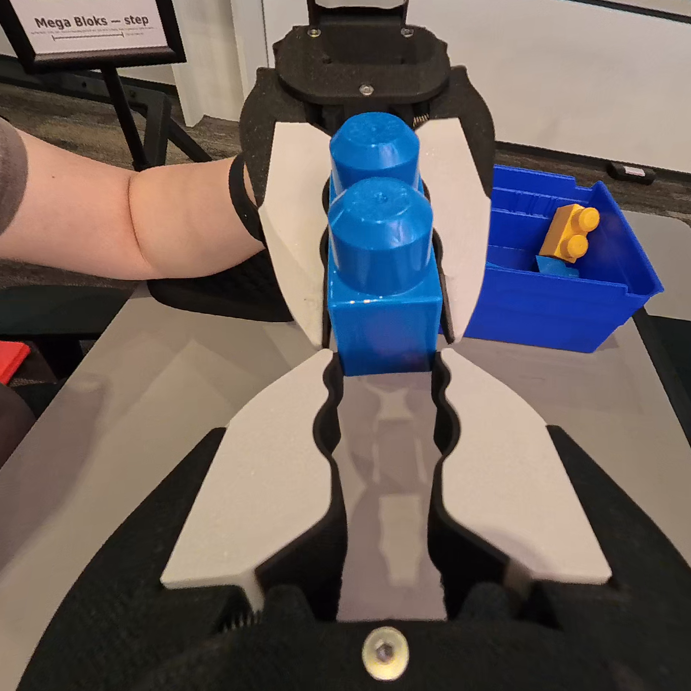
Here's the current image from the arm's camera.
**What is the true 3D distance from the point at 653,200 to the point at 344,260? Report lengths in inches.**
About 120.4 in

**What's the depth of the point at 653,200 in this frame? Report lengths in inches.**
About 91.1 in

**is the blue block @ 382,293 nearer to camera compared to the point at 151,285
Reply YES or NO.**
YES

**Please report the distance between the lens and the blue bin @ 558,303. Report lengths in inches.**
About 14.2 in

